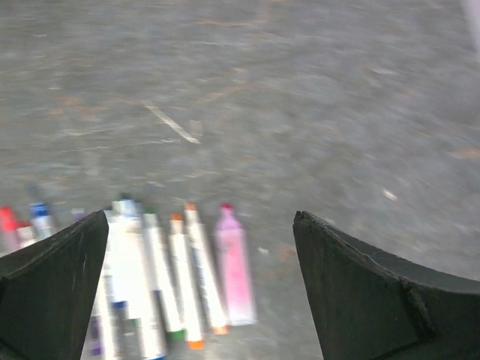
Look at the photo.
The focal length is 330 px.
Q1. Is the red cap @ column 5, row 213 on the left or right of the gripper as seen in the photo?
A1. My answer: left.

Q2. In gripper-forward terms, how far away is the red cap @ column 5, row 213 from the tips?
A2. 7.5 cm or so.

